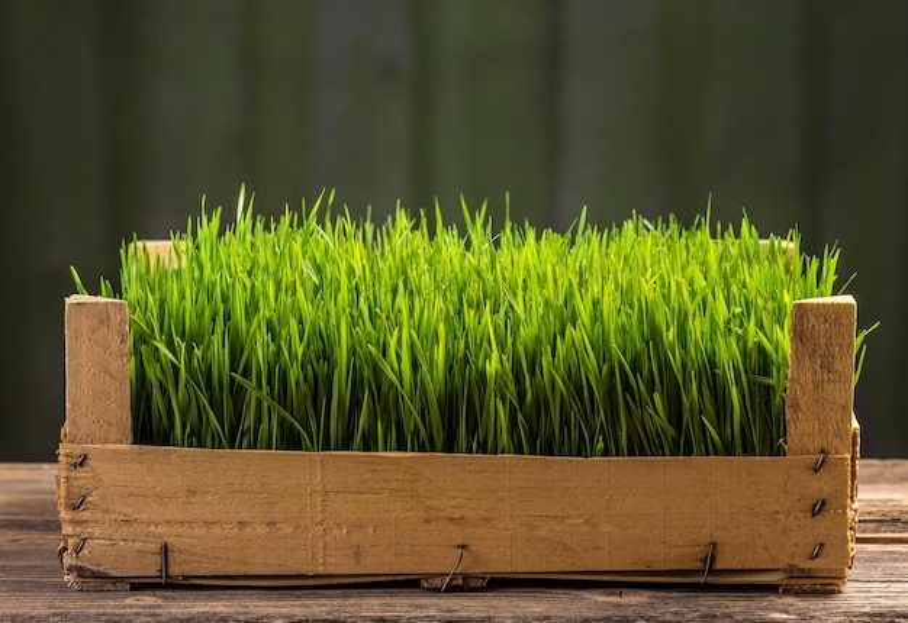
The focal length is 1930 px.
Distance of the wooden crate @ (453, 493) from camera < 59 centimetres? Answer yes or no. No.
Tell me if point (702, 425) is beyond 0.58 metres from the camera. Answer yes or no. Yes.
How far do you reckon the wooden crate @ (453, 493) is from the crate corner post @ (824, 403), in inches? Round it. 7 inches.
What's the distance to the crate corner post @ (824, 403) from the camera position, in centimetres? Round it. 85 centimetres.
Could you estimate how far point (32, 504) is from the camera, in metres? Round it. 1.01 metres.
